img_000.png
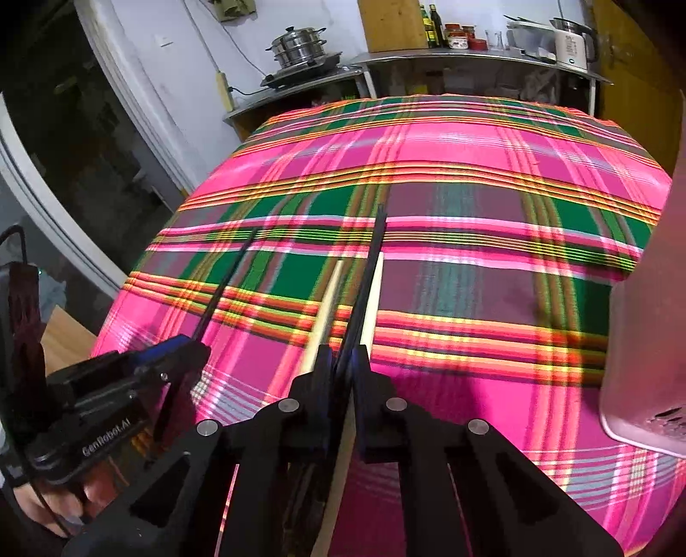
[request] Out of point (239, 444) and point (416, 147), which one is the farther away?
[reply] point (416, 147)
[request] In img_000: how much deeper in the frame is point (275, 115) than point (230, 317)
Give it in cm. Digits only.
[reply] 95.3
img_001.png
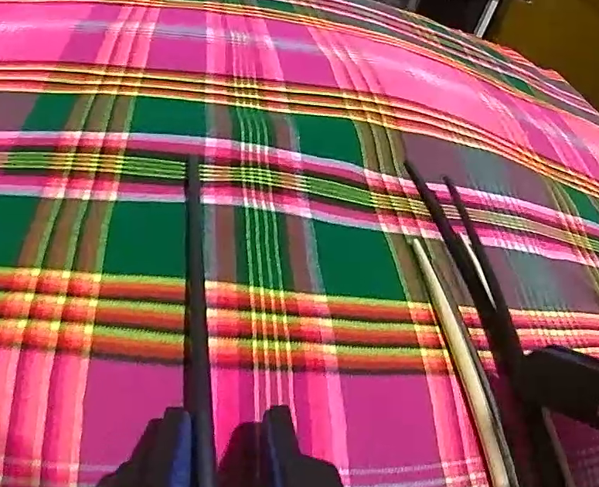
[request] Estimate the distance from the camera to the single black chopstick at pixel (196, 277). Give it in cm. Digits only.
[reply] 15.3
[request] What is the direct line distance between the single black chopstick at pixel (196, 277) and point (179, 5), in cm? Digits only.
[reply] 26.0
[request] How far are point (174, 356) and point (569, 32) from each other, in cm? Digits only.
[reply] 177.0
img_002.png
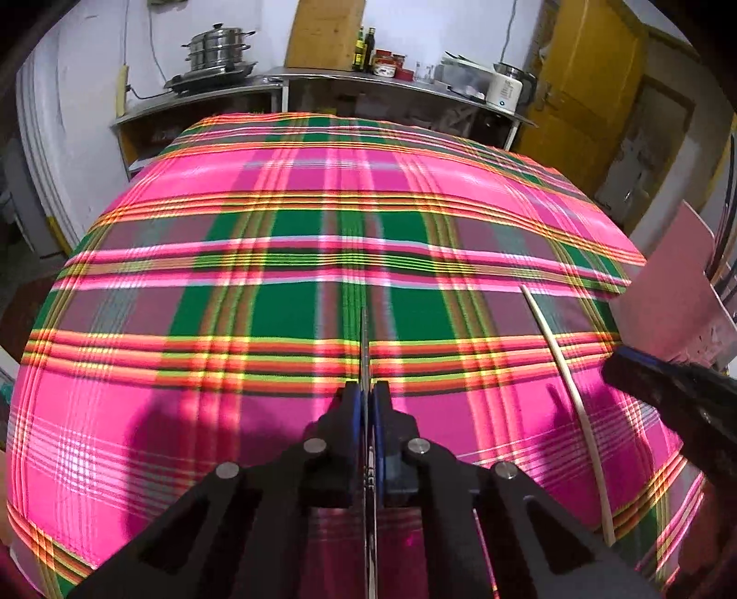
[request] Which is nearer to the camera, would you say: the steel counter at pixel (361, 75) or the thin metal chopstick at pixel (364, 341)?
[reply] thin metal chopstick
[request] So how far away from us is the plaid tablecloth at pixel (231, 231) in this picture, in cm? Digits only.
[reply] 17.8
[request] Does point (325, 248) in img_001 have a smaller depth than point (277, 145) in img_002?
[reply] yep
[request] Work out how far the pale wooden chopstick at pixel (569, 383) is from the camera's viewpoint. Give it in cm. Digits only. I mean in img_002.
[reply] 14.1
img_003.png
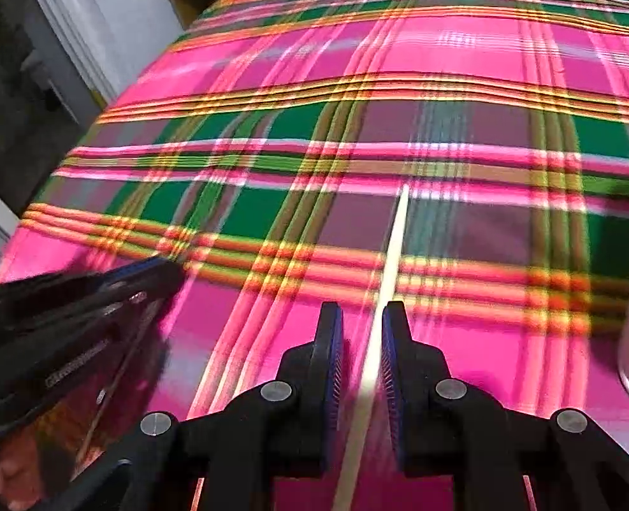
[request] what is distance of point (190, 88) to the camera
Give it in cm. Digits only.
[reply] 35.0
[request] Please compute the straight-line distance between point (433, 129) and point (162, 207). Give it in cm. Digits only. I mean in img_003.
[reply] 18.5
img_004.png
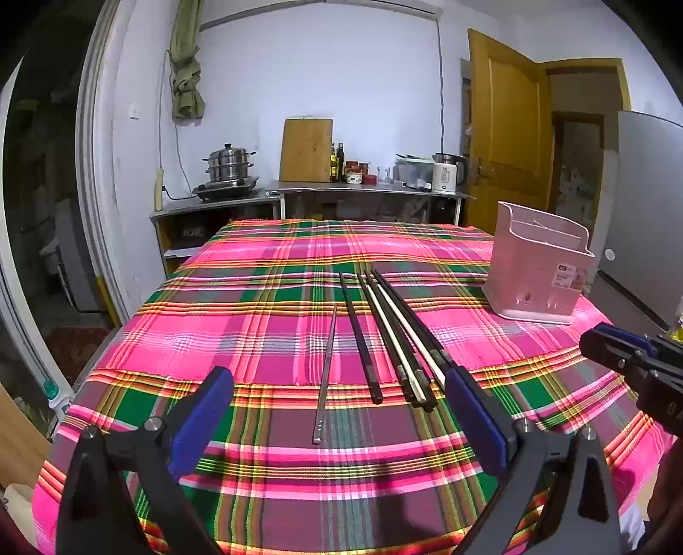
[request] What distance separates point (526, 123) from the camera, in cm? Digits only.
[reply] 117.8
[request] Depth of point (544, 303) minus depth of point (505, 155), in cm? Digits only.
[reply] -102.2
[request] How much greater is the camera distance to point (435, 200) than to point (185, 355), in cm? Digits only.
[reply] 144.4
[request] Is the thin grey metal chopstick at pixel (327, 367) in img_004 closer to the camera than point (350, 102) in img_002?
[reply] yep
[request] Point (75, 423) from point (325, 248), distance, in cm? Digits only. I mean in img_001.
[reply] 11.0
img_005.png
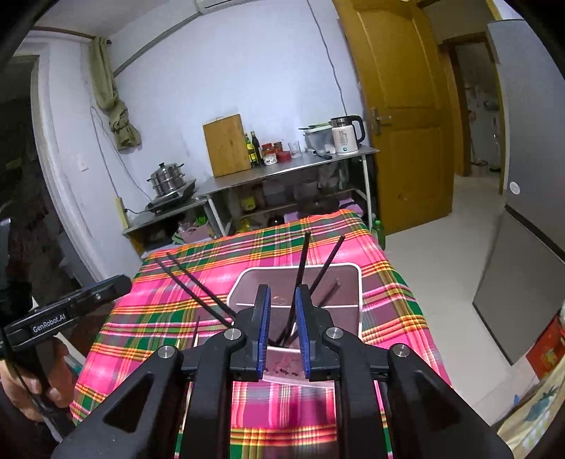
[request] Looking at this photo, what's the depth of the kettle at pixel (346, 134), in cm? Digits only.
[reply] 112.9
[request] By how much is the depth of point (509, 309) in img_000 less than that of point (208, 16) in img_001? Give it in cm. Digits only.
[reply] 19.3
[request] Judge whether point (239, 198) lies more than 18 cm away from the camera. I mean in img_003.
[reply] yep
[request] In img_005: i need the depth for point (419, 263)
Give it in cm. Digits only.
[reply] 125.9
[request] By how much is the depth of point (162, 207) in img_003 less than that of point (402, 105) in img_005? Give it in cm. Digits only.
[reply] 85.5
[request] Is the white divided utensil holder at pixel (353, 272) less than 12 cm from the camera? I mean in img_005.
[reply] nope
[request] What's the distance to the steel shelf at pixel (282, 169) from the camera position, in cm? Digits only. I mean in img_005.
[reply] 126.2
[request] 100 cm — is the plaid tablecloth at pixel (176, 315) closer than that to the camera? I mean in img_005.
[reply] yep
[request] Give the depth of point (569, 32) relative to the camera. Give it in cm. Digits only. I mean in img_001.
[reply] 135.9
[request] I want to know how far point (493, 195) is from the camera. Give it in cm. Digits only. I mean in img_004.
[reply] 142.9
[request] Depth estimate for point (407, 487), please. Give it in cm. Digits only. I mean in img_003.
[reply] 12.5
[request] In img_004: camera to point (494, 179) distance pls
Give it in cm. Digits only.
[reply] 137.5
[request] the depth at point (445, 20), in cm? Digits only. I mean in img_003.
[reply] 28.9
